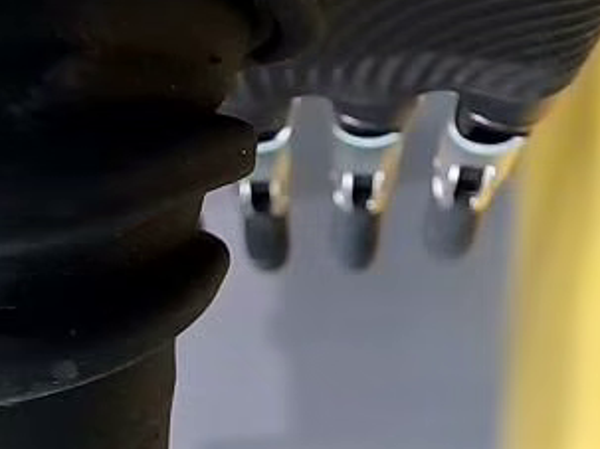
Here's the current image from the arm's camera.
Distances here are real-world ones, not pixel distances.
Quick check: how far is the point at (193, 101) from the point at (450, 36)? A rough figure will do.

5 centimeters

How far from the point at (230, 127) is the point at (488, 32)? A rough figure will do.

Estimated: 5 centimeters.

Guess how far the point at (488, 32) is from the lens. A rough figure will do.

About 10 centimeters from the camera.

